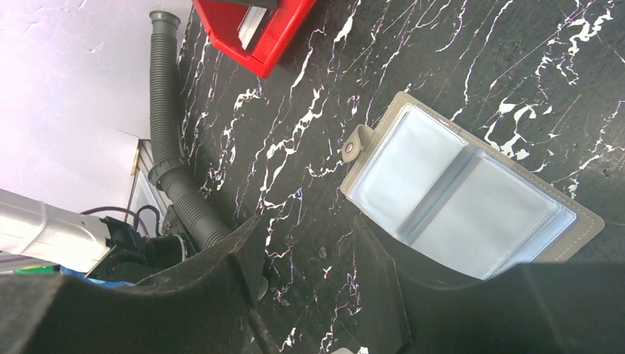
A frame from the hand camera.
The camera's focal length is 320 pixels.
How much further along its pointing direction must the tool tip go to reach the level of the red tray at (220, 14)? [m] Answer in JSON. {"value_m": 0.308}
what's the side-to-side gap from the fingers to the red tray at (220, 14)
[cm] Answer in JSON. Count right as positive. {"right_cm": -10.3}
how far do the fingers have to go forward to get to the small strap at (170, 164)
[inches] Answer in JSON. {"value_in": 10.7}
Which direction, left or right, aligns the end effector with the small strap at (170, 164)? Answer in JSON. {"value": "left"}
